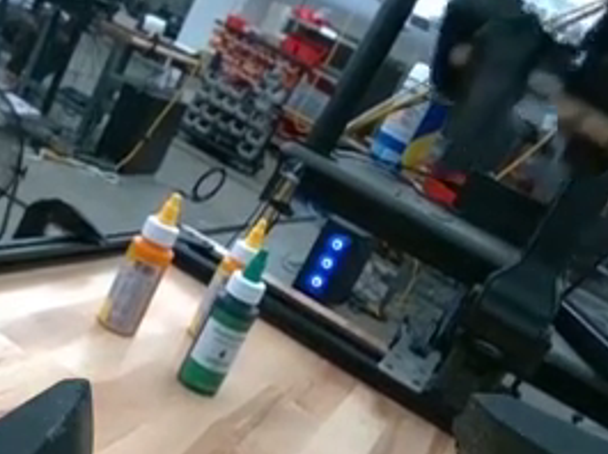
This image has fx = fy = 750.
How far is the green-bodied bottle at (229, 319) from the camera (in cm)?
59.1
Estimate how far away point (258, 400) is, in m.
0.646
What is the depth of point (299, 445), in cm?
59.5
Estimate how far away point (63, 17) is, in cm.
354.7
